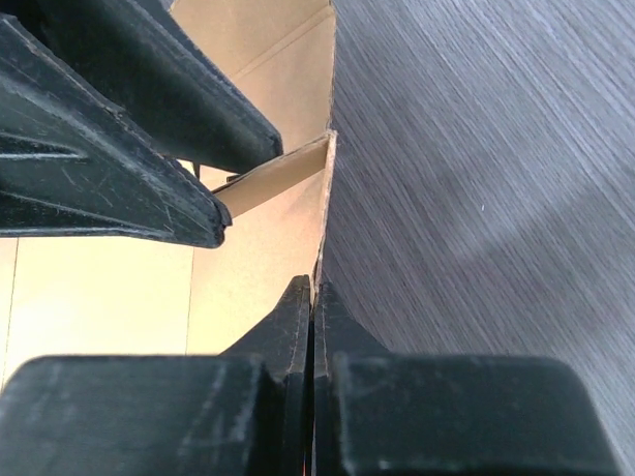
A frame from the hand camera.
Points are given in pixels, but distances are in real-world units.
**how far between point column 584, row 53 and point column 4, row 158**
roughly 0.255 m

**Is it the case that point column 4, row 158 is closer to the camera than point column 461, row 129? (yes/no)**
yes

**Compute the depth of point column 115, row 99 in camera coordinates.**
roughly 0.124 m

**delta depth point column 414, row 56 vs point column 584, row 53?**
roughly 0.040 m

